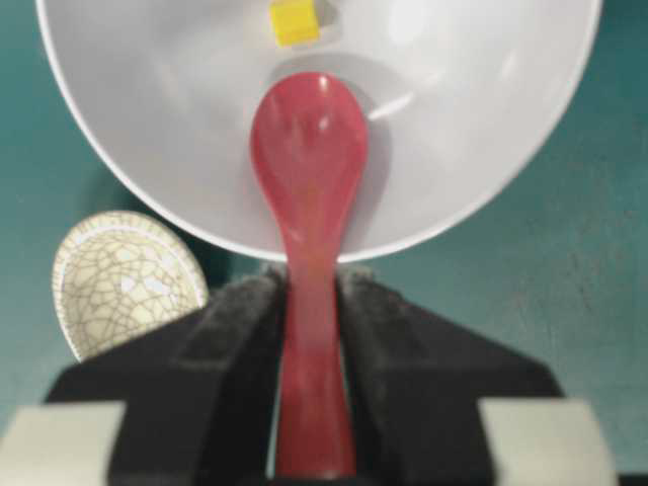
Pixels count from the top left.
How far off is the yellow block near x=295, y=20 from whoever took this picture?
about 21.8 cm

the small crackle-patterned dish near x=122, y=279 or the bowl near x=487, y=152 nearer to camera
the bowl

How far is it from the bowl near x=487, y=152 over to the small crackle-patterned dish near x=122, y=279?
about 15.1 cm

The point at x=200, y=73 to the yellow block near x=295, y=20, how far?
about 3.7 cm

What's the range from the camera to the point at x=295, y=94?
about 20.3 cm

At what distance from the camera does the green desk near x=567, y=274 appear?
about 24.8 cm

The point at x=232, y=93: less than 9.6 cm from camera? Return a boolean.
false

